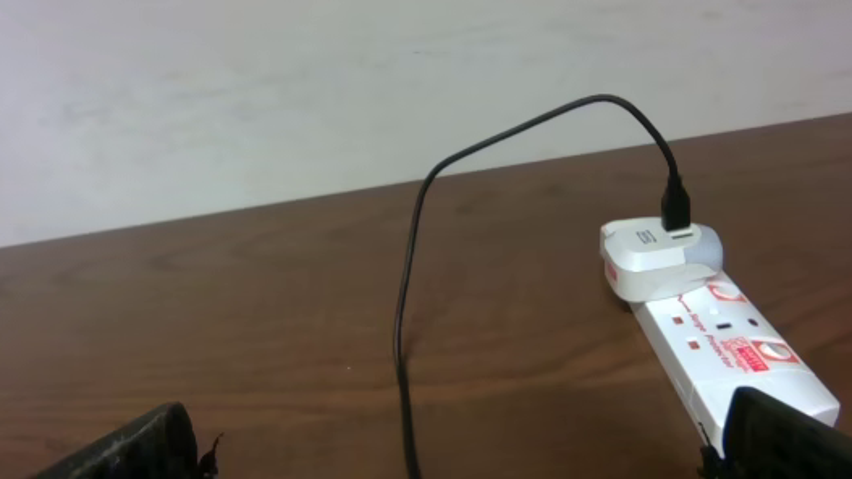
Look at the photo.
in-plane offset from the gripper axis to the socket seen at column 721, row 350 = right: 15 cm; down: 10 cm
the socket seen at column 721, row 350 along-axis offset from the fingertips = 17 cm
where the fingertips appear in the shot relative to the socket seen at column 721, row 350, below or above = below
